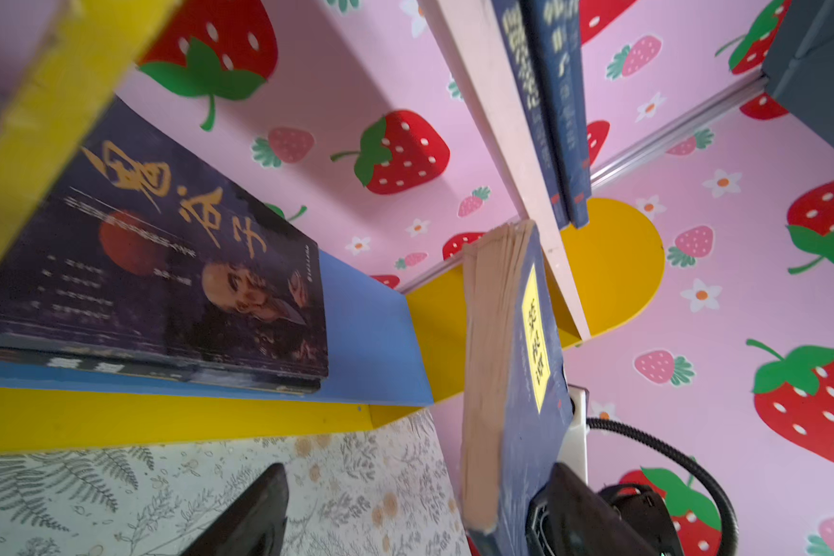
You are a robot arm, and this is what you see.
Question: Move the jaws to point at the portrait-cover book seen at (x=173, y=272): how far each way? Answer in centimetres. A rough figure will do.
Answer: 16 to the left / 1 up

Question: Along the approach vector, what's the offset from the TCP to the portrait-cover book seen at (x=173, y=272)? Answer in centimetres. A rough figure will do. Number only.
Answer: 14

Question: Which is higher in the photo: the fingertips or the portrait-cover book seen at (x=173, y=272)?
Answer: the portrait-cover book seen at (x=173, y=272)

